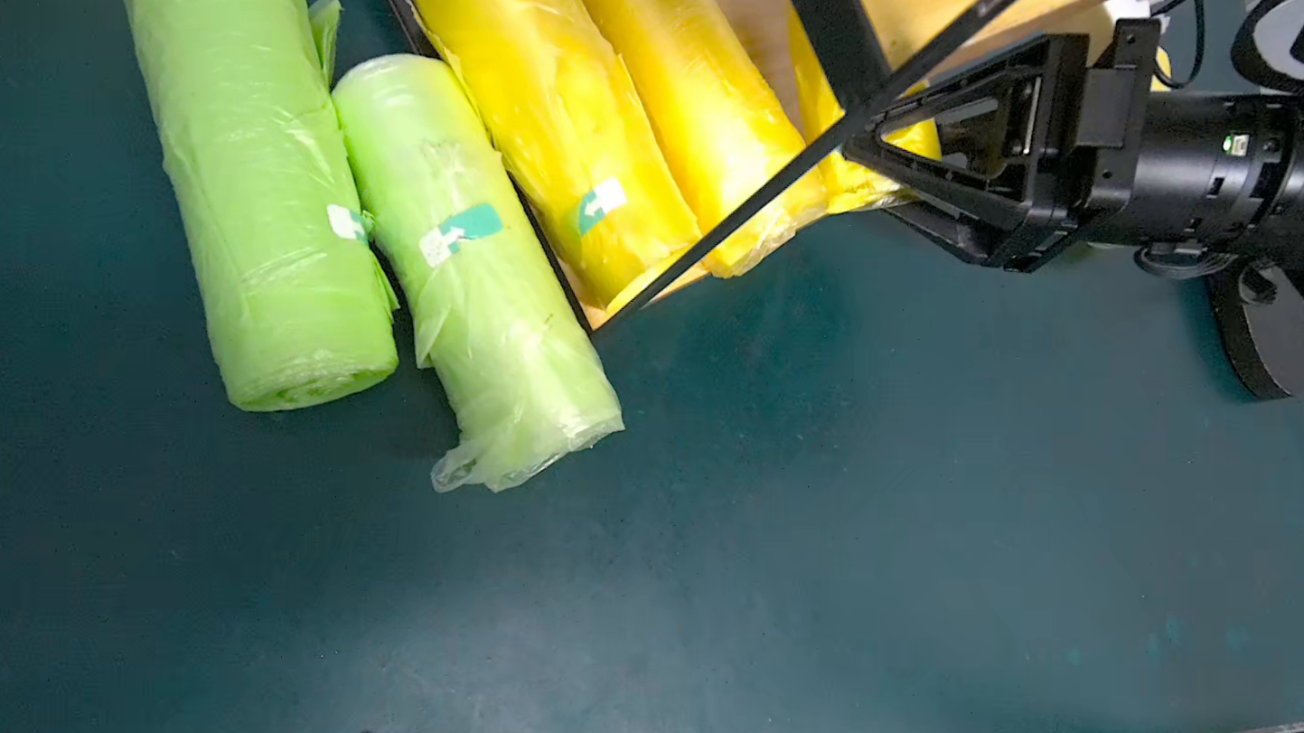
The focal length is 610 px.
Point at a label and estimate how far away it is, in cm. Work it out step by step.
Position in the image: (469, 225)
Edges: (421, 254), (496, 213)
Span in pixels = √((496 - 421)² + (254 - 213)²) = 85 px
Physical span ≈ 2.8 cm
Depth = focal length × physical span / span in pixels = 610 × 2.8 / 85 = 20.1 cm
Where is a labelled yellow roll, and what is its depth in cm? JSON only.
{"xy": [855, 188], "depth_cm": 26.8}
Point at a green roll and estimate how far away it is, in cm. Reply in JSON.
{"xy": [300, 305], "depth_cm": 17.9}
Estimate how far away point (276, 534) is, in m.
0.210
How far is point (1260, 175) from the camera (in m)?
0.222
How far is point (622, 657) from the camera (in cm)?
25.4
